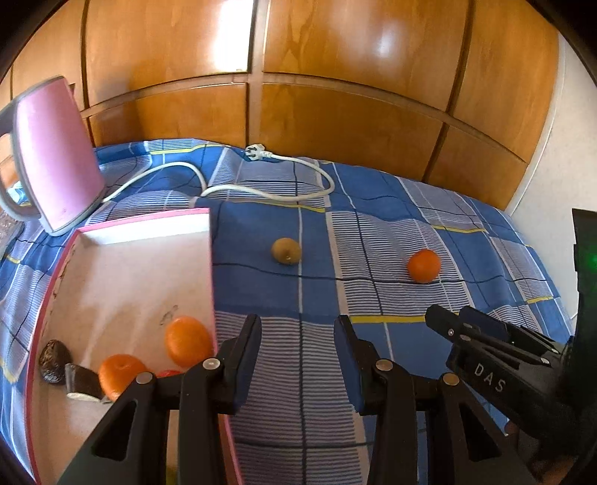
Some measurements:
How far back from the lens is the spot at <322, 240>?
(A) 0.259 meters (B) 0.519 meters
A
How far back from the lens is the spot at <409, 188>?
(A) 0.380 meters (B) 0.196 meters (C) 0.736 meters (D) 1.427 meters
A
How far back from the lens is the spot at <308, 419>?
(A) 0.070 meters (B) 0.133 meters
B
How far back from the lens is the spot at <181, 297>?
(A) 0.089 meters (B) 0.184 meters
B
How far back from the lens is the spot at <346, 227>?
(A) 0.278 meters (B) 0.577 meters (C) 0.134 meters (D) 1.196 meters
A
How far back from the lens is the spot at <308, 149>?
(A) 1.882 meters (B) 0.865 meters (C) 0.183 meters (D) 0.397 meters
D
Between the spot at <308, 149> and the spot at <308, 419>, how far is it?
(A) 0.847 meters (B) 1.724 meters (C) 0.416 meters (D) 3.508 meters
C
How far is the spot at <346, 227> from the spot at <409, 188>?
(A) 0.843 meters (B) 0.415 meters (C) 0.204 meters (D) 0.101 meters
C
